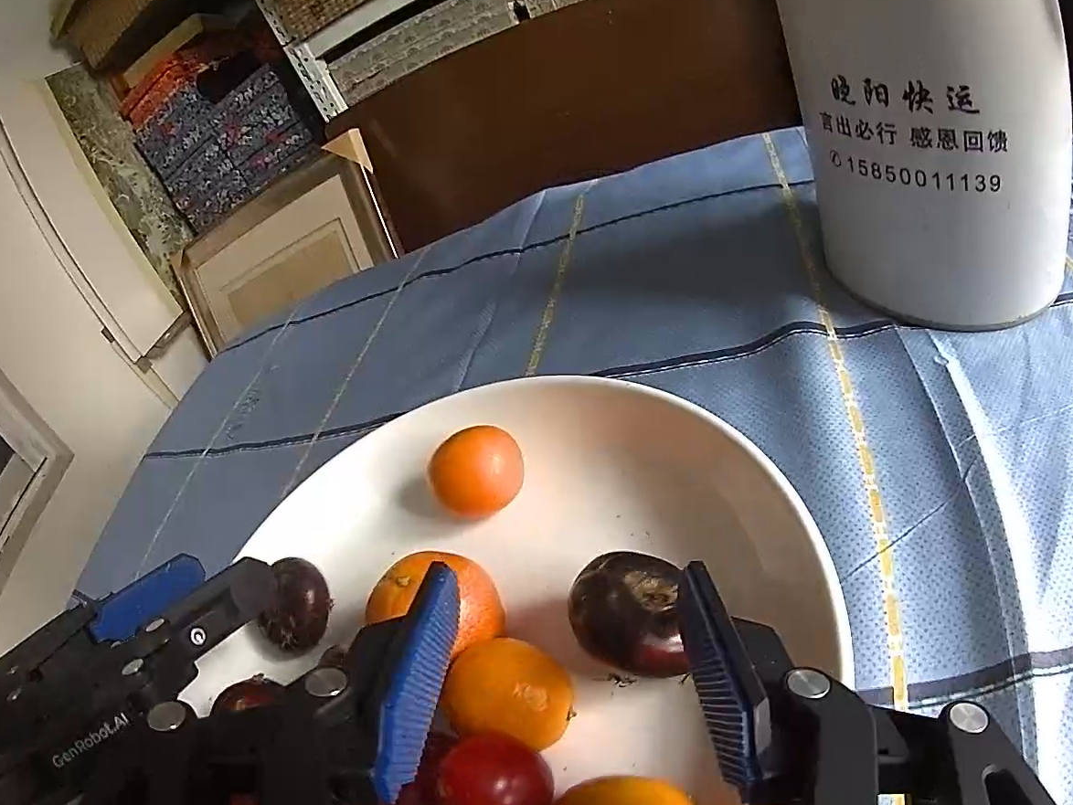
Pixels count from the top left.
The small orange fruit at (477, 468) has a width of 3.8 cm.
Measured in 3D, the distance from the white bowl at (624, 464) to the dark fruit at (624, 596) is 6.6 cm.
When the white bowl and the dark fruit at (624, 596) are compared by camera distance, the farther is the white bowl.
